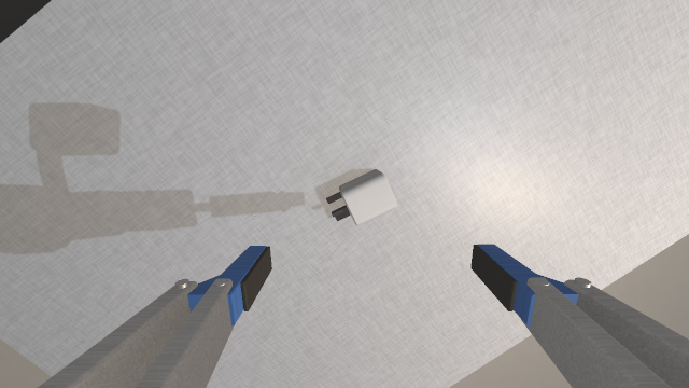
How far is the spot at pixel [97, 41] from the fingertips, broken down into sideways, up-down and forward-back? 24.7cm to the left, 14.6cm up and 13.6cm forward, gripper frame.
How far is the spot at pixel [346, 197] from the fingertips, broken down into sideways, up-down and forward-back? 1.5cm to the left, 0.2cm up and 11.5cm forward, gripper frame.
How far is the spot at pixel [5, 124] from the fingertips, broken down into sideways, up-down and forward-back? 34.3cm to the left, 7.1cm up and 12.5cm forward, gripper frame.
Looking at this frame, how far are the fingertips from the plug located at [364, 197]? Something like 11.6cm.
